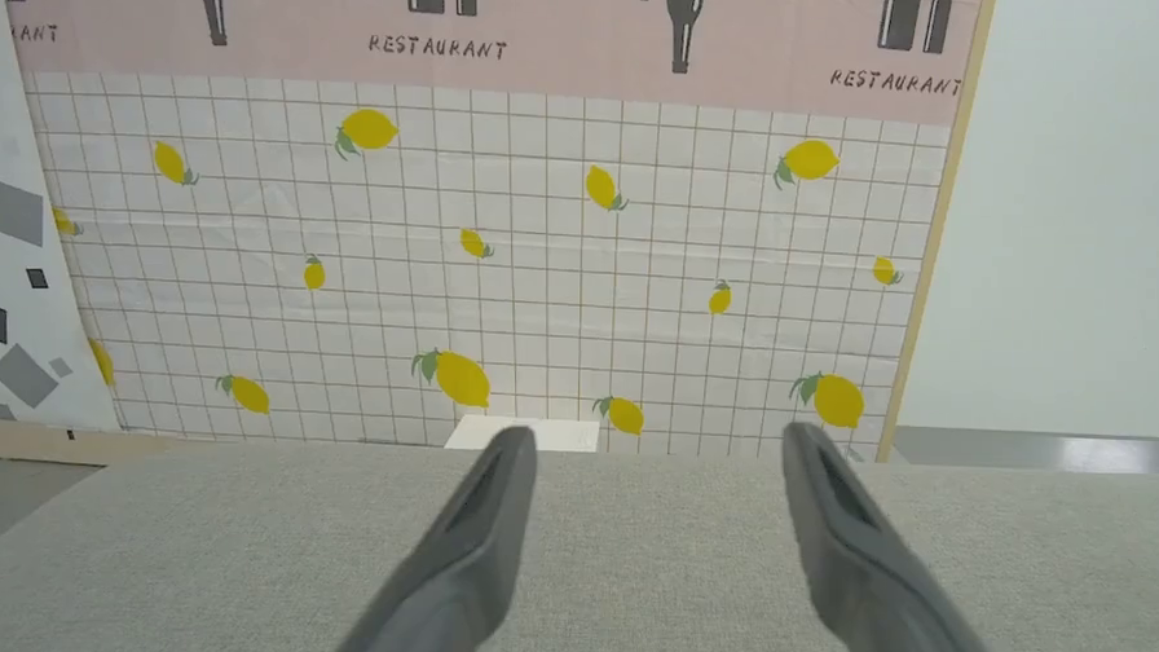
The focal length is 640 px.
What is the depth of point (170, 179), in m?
0.888
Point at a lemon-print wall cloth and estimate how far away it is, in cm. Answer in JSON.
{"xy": [630, 265], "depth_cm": 93.7}
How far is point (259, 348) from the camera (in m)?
1.003
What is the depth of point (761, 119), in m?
0.852
